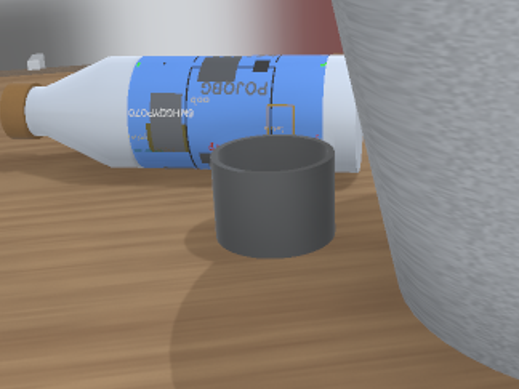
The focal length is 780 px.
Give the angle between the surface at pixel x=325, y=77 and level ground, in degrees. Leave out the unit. 37
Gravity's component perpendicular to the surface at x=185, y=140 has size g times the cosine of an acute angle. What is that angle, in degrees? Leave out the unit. 78
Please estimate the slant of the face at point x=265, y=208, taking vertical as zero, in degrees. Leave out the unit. 0
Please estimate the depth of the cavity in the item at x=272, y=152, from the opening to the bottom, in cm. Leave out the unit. 3.0
